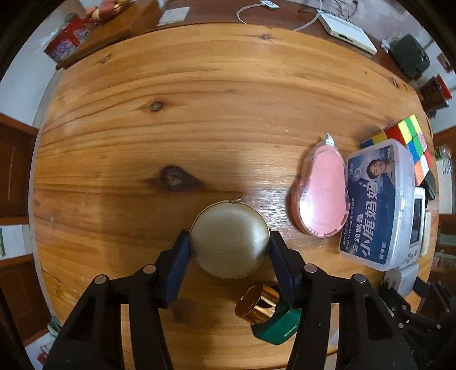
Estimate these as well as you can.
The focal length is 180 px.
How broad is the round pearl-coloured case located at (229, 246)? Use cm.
5.0 cm
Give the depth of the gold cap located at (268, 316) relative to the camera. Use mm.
84 mm
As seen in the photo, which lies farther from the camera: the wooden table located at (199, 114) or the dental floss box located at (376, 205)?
the wooden table
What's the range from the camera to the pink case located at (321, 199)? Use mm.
98 mm
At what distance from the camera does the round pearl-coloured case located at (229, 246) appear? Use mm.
101 mm
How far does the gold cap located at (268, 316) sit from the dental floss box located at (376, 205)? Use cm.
9.6 cm
